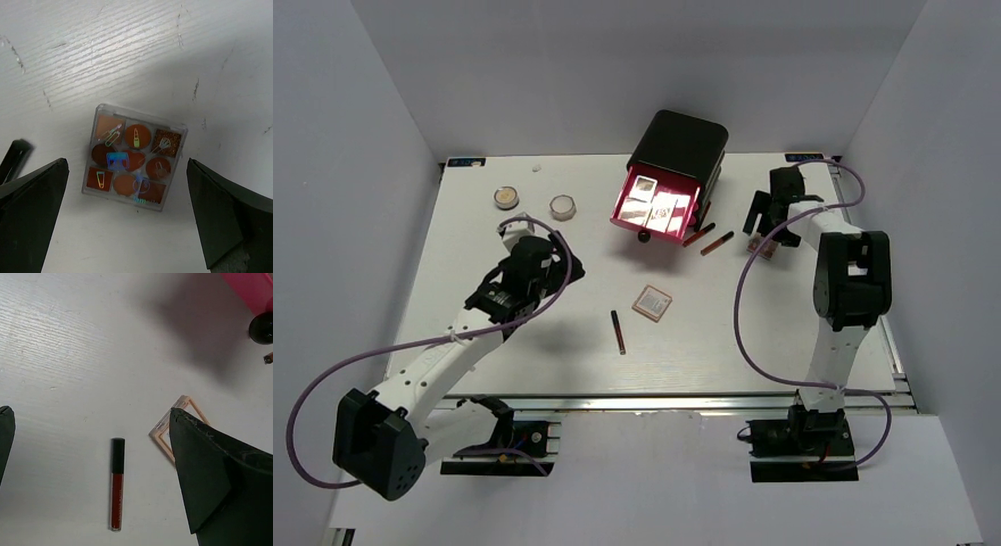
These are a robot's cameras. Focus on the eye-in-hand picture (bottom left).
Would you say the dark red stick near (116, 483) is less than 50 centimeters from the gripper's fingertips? Yes
